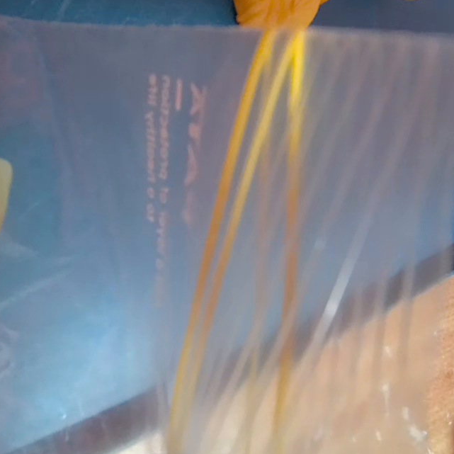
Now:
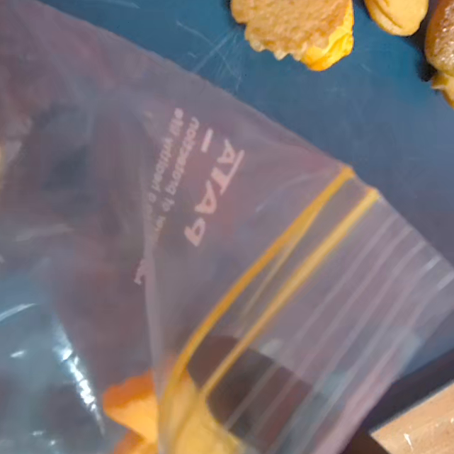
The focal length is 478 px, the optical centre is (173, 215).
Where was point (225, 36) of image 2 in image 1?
out of view
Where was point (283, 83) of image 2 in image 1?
out of view
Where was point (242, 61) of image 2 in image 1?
out of view
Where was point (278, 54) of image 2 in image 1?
out of view
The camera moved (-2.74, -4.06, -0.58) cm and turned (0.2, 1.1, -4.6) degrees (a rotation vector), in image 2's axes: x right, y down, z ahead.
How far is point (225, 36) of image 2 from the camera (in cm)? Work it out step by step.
In image 1: out of view, so can't triangulate
Depth by eye ≈ 18.0 cm
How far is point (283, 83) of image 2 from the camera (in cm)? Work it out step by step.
In image 1: out of view, so can't triangulate
Depth by eye ≈ 19.7 cm
